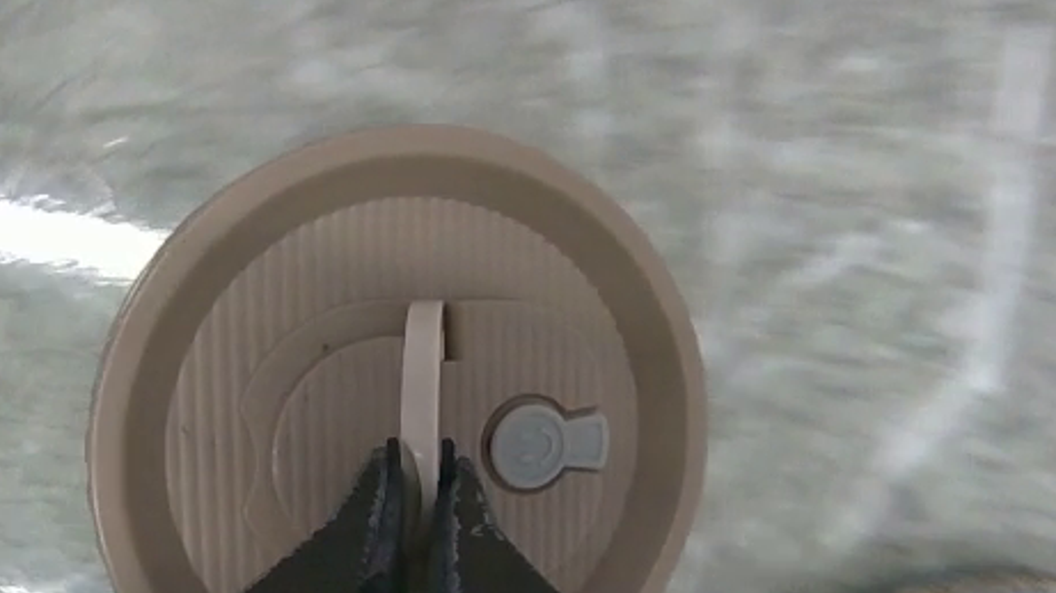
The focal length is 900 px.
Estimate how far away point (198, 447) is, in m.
0.151
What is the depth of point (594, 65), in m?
0.216
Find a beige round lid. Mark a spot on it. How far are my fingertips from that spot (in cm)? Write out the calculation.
Where the fingertips would meet: at (430, 474), depth: about 14.9 cm
Beige round lid: at (253, 360), depth: about 15.3 cm
Forward = object depth - fingertip depth = 15.3 - 14.9 = 0.4 cm
Right of the fingertips: about -3.1 cm
Down from the fingertips: about -1.9 cm
Distance = sqrt(forward^2 + right^2 + down^2) = sqrt(0.4^2 + (-3.1)^2 + (-1.9)^2) = 3.7 cm
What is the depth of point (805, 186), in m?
0.230
